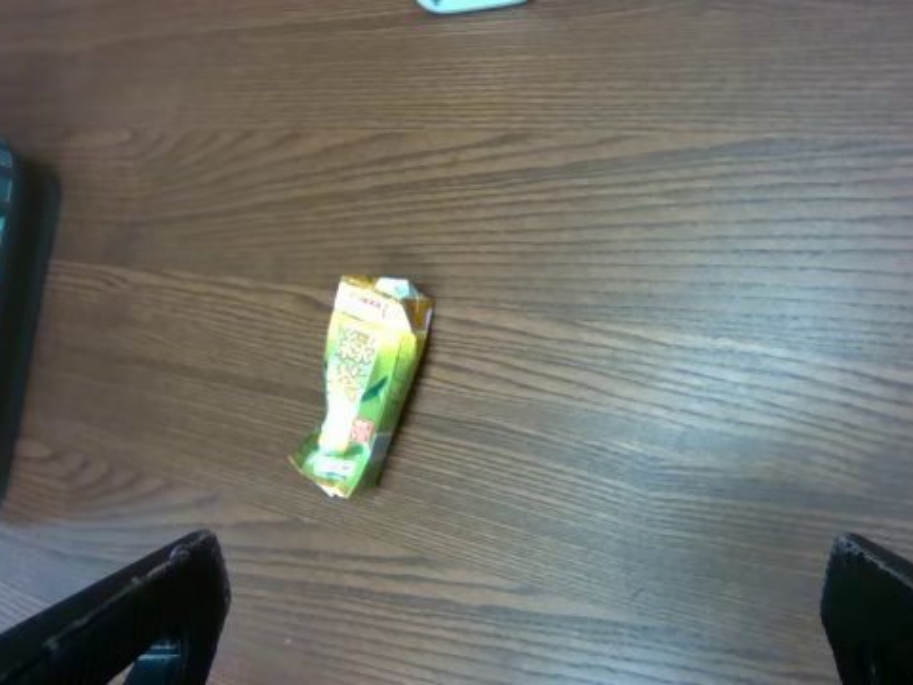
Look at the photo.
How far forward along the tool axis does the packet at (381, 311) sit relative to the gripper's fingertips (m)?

The forward distance from the fingertips along the approach axis to the packet at (381, 311) is 0.288 m.

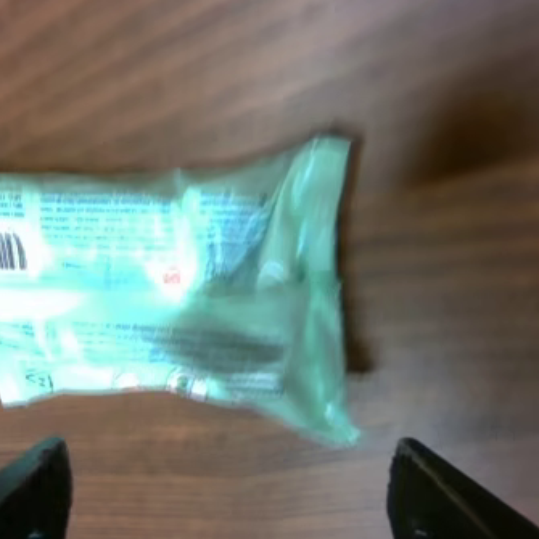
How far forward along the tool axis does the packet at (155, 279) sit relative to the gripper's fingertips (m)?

The forward distance from the fingertips along the approach axis to the packet at (155, 279) is 0.063 m.

